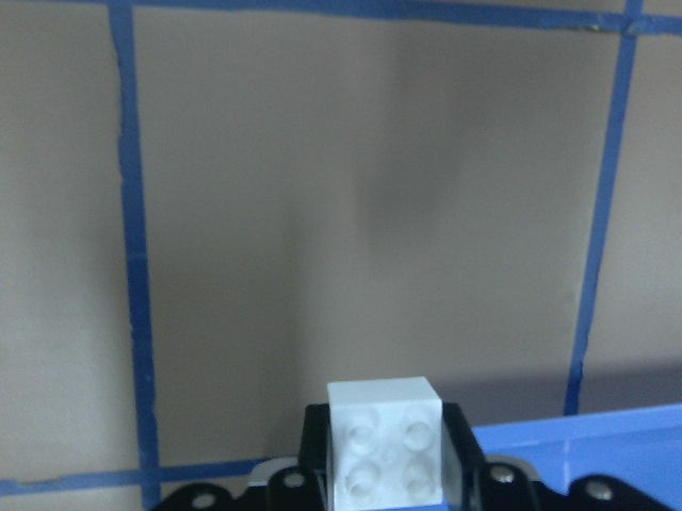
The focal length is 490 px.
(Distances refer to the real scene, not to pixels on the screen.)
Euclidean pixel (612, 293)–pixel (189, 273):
0.23 meters
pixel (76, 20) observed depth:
0.21 meters
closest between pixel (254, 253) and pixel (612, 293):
pixel (254, 253)
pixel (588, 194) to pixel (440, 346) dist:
0.12 meters
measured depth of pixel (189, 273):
0.24 meters
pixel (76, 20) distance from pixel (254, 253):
0.13 meters
